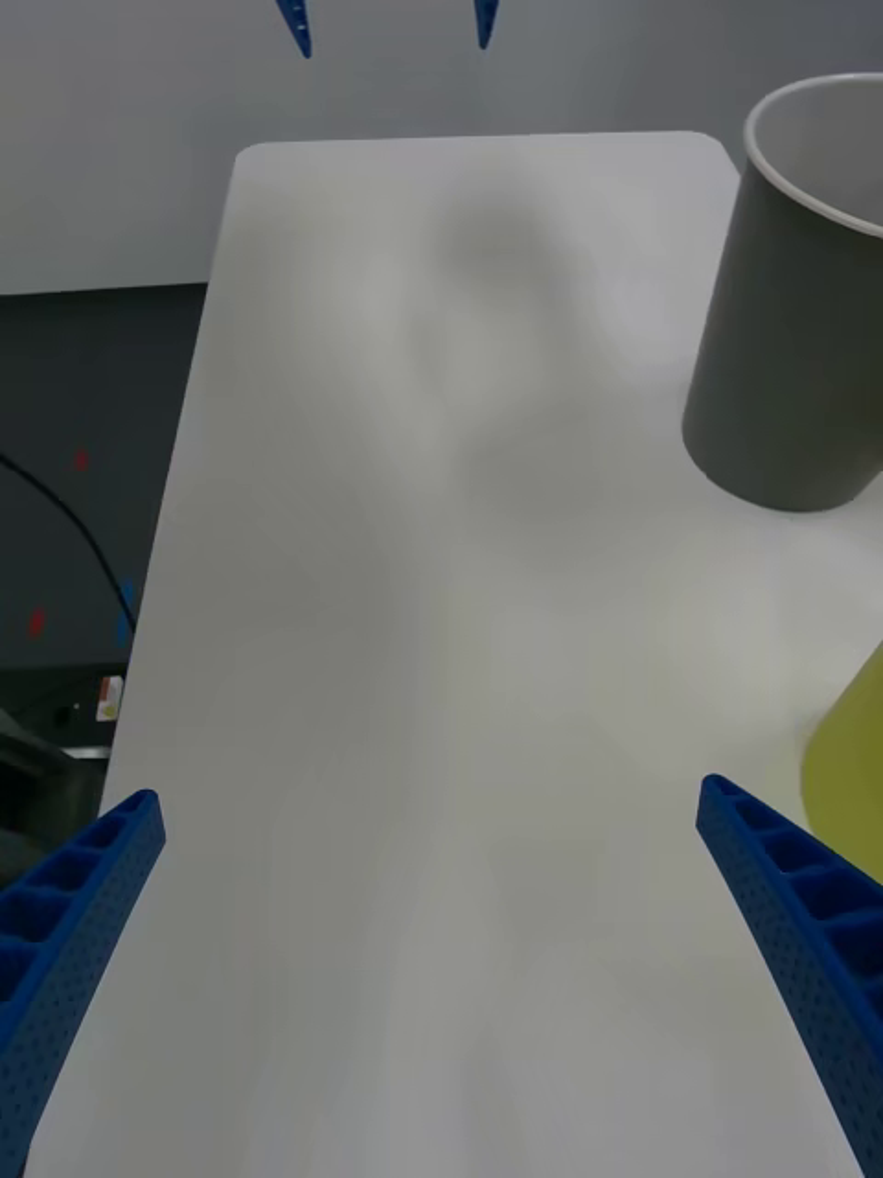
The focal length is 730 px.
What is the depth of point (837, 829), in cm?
39.2
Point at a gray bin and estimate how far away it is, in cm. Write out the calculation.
Pixel: (782, 352)
Endpoints: (782, 89), (782, 510)
Apparent span = 510 - 89 = 421 px
Actual span ≈ 27.9 cm
Depth = focal length * actual span / apparent span = 730 * 27.9 / 421 = 48.4 cm
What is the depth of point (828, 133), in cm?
48.9
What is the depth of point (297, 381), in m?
0.639
